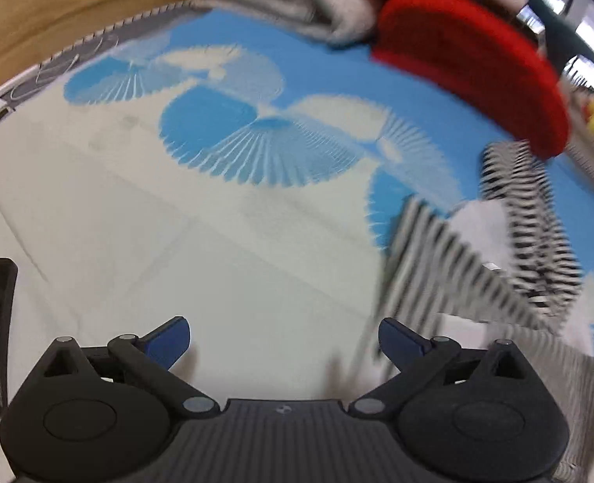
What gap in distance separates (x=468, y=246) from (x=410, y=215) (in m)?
0.070

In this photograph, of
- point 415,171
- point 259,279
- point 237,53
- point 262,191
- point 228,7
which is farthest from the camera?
point 228,7

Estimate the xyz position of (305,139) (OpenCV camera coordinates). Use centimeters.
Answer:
(1.1, -12.8, 35.2)

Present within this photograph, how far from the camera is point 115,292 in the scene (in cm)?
20.6

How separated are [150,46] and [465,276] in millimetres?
670

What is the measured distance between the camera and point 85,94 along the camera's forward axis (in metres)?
0.342

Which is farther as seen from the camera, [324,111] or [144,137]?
[324,111]

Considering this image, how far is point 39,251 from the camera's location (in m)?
0.204

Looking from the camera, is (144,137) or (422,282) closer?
(422,282)

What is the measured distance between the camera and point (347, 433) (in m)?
0.050

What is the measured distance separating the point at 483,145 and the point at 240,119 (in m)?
0.468

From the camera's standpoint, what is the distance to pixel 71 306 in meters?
0.189

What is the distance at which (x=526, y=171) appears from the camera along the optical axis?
0.391 meters

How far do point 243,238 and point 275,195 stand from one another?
0.061m

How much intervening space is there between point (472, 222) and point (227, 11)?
76.9 cm

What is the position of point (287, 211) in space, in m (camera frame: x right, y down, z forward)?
(-0.009, -0.029, 0.285)

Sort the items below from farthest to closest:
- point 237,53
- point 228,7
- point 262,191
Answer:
point 228,7, point 237,53, point 262,191

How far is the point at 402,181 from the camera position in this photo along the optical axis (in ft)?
1.139

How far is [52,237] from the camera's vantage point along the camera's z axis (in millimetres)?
215

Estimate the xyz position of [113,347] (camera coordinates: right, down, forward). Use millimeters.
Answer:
(-62, 36, 80)

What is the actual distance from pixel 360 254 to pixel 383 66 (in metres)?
0.537

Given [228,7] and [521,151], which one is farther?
[228,7]

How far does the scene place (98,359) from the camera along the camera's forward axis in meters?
0.077
